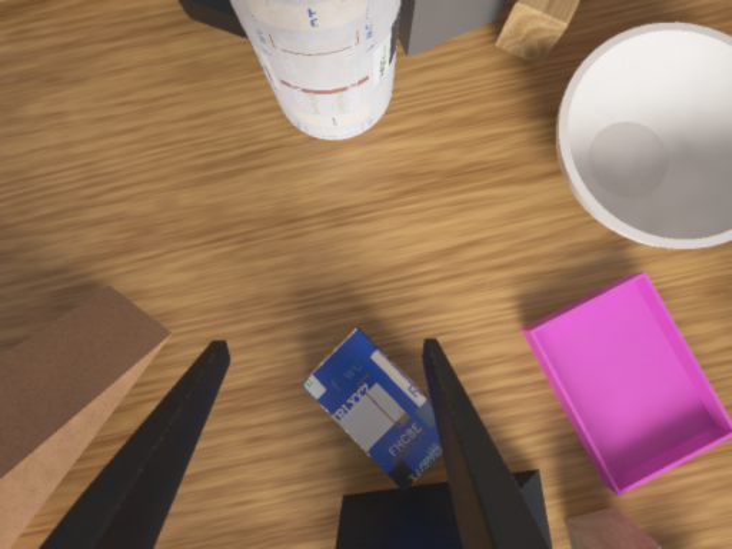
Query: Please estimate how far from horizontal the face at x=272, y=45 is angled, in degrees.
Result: roughly 90 deg
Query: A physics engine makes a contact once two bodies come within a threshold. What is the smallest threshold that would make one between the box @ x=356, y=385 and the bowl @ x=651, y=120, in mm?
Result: roughly 132 mm
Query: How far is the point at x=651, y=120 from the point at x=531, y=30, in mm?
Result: roughly 94 mm
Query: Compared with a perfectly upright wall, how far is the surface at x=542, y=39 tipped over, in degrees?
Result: roughly 0 deg
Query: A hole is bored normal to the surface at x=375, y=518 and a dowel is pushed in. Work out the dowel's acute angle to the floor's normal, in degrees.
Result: roughly 90 deg
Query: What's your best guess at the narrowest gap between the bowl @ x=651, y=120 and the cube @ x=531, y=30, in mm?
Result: roughly 21 mm
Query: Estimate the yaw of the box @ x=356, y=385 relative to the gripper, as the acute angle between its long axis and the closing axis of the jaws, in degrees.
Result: roughly 45 deg
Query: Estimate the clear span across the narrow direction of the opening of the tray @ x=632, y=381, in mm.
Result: roughly 72 mm
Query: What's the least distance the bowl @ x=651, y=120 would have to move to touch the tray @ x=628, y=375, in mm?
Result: roughly 20 mm
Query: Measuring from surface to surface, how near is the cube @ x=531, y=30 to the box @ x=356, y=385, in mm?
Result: roughly 200 mm
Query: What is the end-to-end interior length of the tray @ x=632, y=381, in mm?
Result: roughly 97 mm
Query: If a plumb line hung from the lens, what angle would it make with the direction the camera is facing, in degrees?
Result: roughly 4 deg
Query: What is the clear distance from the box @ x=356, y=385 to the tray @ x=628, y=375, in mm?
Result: roughly 63 mm
